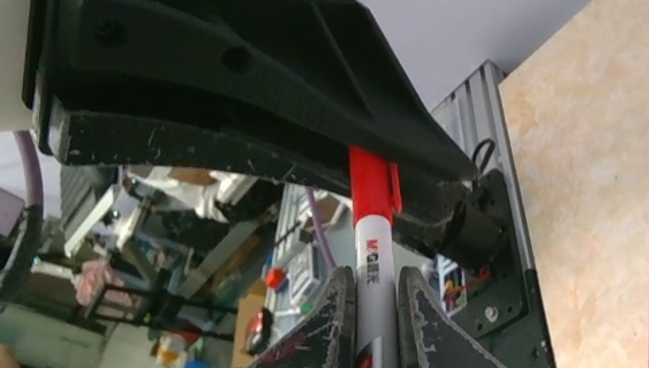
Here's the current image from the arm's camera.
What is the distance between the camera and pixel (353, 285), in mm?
About 124 mm.
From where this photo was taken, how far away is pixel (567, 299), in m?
About 0.494 m.
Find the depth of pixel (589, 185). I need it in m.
About 0.533 m.
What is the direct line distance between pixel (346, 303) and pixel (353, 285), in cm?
About 1.2 cm.
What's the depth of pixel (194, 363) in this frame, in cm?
About 377.6 cm.
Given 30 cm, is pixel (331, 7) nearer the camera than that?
Yes.
